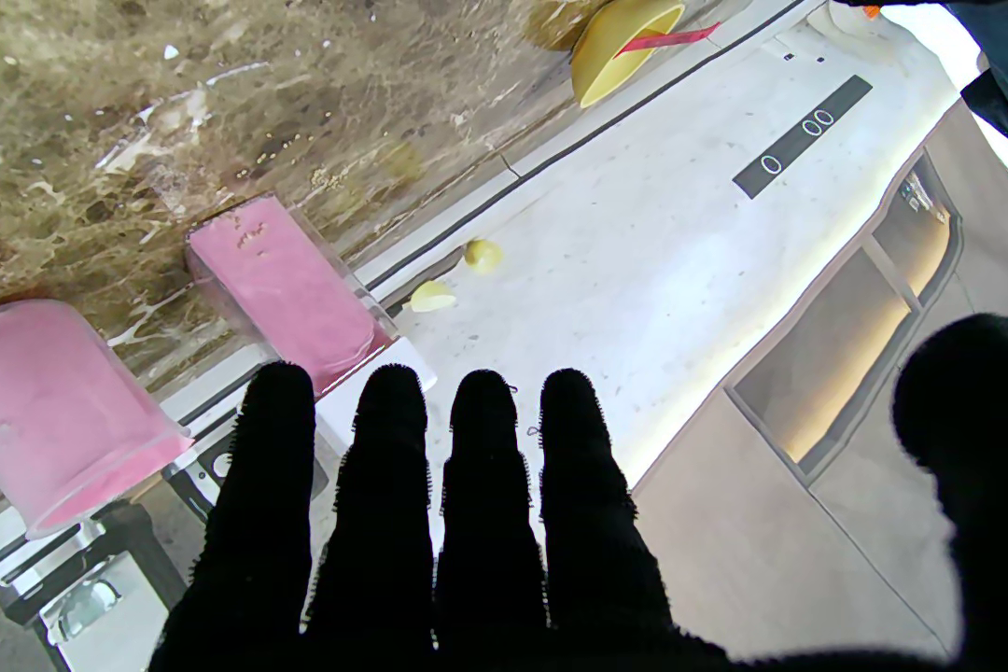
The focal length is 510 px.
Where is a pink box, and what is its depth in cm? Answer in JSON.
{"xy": [287, 289], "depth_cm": 25.7}
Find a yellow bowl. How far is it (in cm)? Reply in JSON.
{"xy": [614, 36], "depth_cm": 36.6}
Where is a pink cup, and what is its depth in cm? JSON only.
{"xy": [41, 412], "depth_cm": 19.1}
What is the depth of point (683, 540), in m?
0.51
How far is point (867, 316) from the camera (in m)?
0.63
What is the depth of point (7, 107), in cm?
13.5
